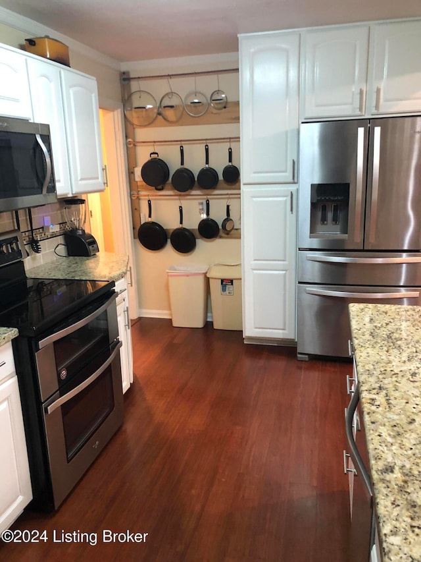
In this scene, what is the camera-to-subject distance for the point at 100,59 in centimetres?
364

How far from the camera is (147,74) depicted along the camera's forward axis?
3979 millimetres

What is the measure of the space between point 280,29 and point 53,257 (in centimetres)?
225

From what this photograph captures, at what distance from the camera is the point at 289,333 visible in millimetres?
3582

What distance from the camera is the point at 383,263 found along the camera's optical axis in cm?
312

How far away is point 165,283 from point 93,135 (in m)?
1.80

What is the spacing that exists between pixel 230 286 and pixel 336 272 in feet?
3.47

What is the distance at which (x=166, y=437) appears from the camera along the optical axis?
2525 millimetres

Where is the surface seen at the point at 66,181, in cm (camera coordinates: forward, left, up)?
(271, 88, 61)

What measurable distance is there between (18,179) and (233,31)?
1957mm

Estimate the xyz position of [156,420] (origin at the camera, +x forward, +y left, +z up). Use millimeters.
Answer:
(2686, 330, -849)

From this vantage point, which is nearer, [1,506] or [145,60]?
[1,506]

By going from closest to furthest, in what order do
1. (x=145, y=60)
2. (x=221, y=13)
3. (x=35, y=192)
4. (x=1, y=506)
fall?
(x=1, y=506) < (x=35, y=192) < (x=221, y=13) < (x=145, y=60)

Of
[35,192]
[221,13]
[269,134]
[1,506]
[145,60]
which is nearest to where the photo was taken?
[1,506]

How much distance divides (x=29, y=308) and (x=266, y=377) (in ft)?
5.87

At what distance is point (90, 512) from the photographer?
2.00 m

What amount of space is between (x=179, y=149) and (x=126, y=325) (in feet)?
6.38

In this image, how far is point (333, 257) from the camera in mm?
3186

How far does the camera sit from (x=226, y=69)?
3795 mm

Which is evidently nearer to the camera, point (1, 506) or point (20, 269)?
point (1, 506)

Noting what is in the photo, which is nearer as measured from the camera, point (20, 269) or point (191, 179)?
point (20, 269)

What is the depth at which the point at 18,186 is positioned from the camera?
2166 millimetres

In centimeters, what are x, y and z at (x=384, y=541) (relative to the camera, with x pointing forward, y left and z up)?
(73, -29, -43)
